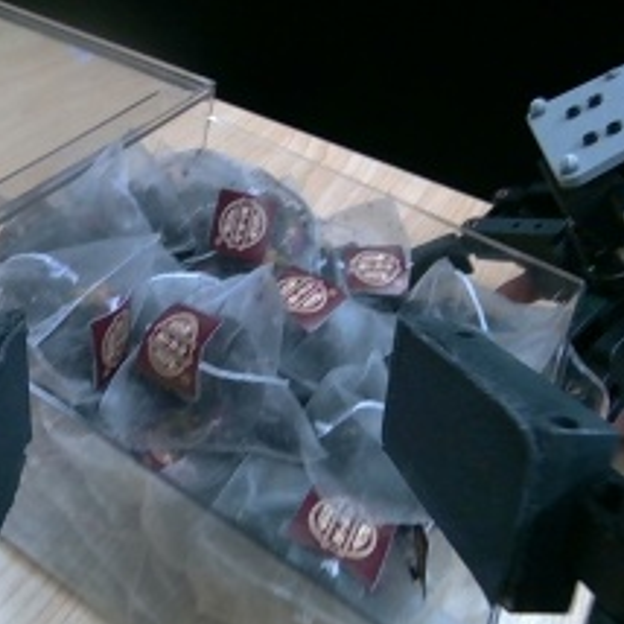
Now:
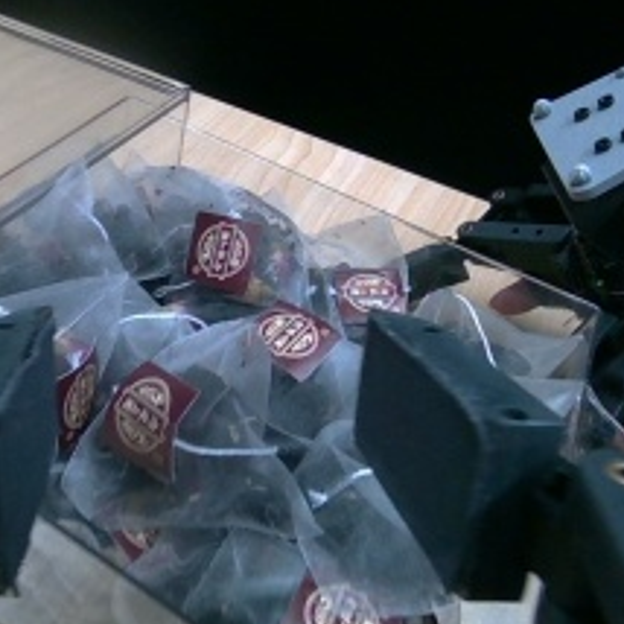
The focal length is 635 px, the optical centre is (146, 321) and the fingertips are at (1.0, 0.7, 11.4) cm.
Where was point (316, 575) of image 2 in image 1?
[320, 490]
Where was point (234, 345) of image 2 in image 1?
[252, 290]
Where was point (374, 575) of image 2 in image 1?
[371, 492]
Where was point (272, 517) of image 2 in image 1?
[282, 444]
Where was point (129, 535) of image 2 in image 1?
[158, 454]
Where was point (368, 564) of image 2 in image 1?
[366, 482]
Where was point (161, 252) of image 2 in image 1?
[187, 228]
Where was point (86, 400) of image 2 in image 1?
[120, 342]
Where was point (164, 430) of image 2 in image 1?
[192, 353]
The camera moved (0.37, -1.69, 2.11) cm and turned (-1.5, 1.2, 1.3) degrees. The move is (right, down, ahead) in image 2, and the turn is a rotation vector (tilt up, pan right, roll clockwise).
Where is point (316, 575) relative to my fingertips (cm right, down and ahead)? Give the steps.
In image 1: (320, 490)
Lens distortion: small
Without the rotation = (320, 490) rotated by (1.5, -1.2, -1.3) degrees = (308, 468)
Disparity in y = 468 - 575 = -107 px
Pixels from centre = 468 - 321 = 147 px
Depth = (focal length * move down - pixels from centre * move ahead) / disparity = (635 * (-1.69) - 147 * 2.11) / (-107) = (-1073.15 - 310.17) / (-107) = -1383.32 / (-107) = 12.9 cm
Right of the camera = (x - centre x) * depth / focal length = (316 - 146) * 12.9 / 635 = 3.5 cm
Down from the camera = (y - centre y) * depth / focal length = (575 - 321) * 12.9 / 635 = 5.2 cm
From the fingertips = (right, down, depth) - fingertips = (3.5, 5.2, 12.9) - (1.0, 0.7, 11.4) = (2.5, 4.5, 1.5) cm
Between the fingers? no
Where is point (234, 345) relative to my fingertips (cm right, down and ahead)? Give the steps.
In image 1: (252, 290)
Lens distortion: small
Without the rotation = (252, 290) rotated by (1.5, -1.2, -1.3) degrees = (238, 271)
Disparity in y = 271 - 345 = -74 px
Pixels from centre = 271 - 321 = -50 px
Depth = (focal length * move down - pixels from centre * move ahead) / disparity = (635 * (-1.69) - (-50) * 2.11) / (-74) = (-1073.15 - (-105.5)) / (-74) = -967.65 / (-74) = 13.1 cm
Right of the camera = (x - centre x) * depth / focal length = (234 - 146) * 13.1 / 635 = 1.8 cm
Down from the camera = (y - centre y) * depth / focal length = (345 - 321) * 13.1 / 635 = 0.5 cm
From the fingertips = (right, down, depth) - fingertips = (1.8, 0.5, 13.1) - (1.0, 0.7, 11.4) = (0.8, -0.2, 1.7) cm
Between the fingers? no
